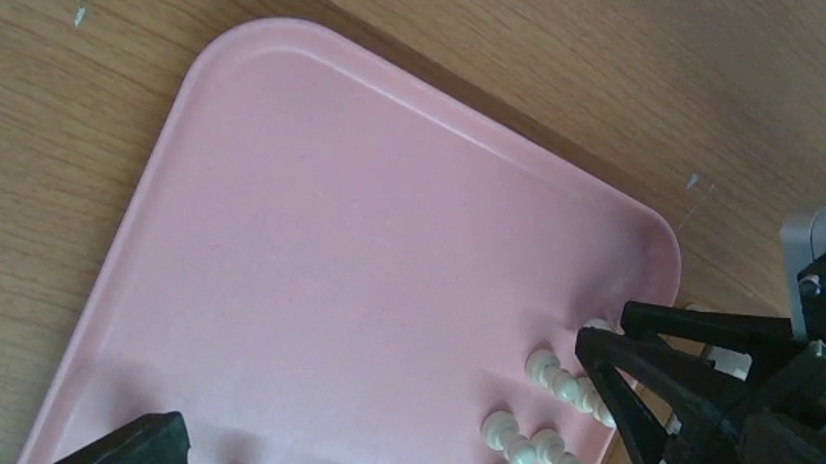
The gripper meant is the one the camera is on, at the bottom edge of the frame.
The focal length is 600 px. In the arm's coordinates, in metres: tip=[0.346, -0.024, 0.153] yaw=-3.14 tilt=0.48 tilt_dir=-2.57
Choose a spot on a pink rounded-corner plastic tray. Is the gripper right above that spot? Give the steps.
Pink rounded-corner plastic tray: at (346, 256)
Where the gripper would land: (314, 268)
Offset right in the image ≈ 0.012 m
Offset up in the image ≈ 0.003 m
Image right, in the arm's axes = (cos(yaw), sin(yaw)) = (cos(-3.14), sin(-3.14)) = (-1.000, -0.002)
Image up, in the arm's axes = (-sin(yaw), cos(yaw)) = (0.002, -1.000)
Move = offset right × image right + offset up × image up = 0.012 × (-1.000, -0.002) + 0.003 × (0.002, -1.000) = (-0.012, -0.003) m
New position = tip + move = (0.346, -0.024) + (-0.012, -0.003) = (0.334, -0.027) m
Distance to move = √((-0.012)² + (-0.003)²) = 0.012 m
Lined up (within 0.02 m)? 0.012 < 0.02, so yes
